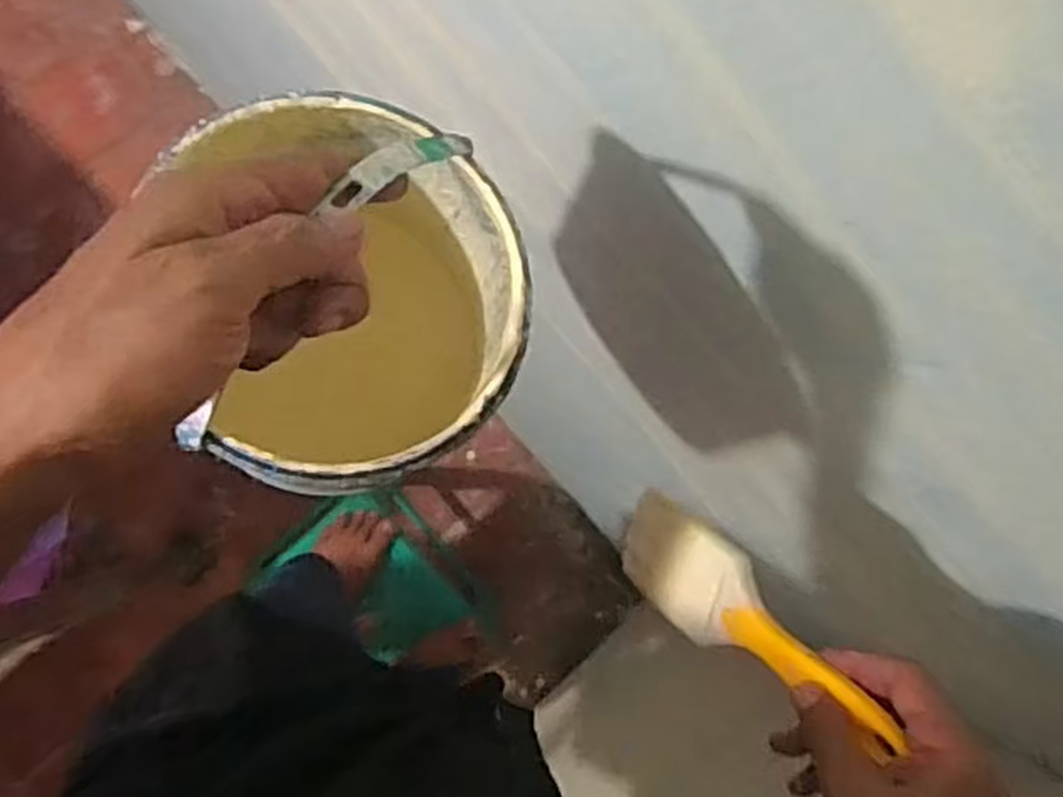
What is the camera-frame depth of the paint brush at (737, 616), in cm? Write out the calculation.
Opposite edges: (627, 523), (908, 749)
Real span parallel to the image plane ≈ 19.2 cm
Span in the image = √((908 − 627)² + (749 − 523)²) = 361 px
Focal length ≈ 940 px
Depth = focal length × real span / span in the image = 940 × 19.2 / 361 = 50.0 cm
